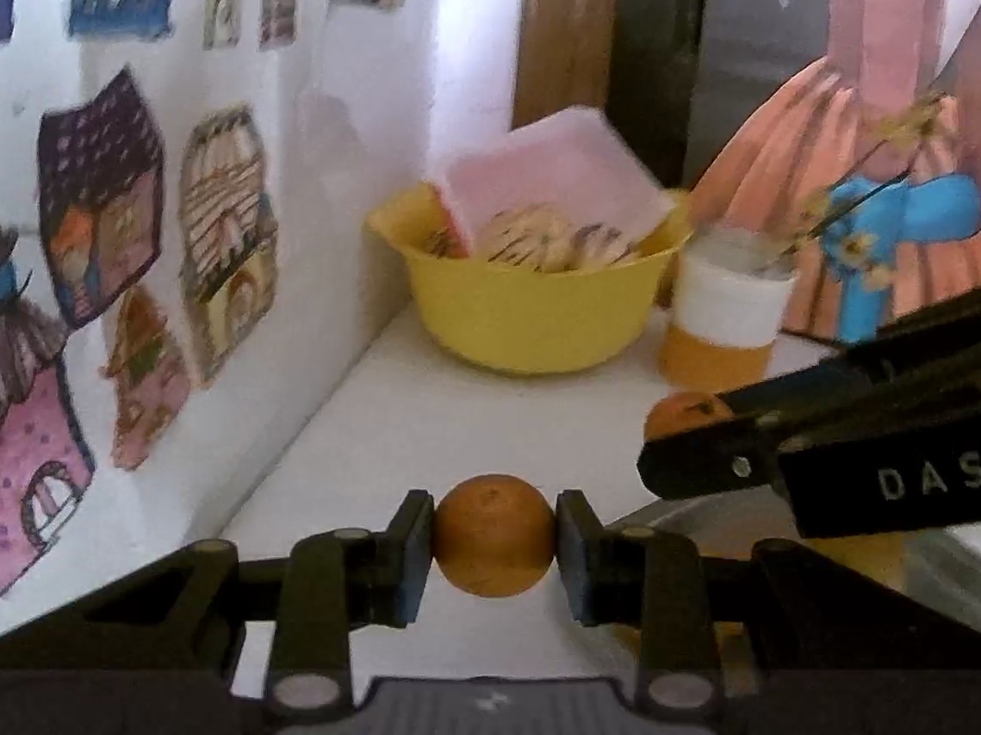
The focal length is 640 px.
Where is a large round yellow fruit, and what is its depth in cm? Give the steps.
Pixel: (495, 528)
Edges: (493, 474), (493, 596)
Apparent span = 596 - 474 = 122 px
Real span ~ 2.9 cm
Distance from the camera = focal length * real span / apparent span = 640 * 2.9 / 122 = 15.2 cm
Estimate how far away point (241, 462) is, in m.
0.285
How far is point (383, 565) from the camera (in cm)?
10.8
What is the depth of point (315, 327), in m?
0.353
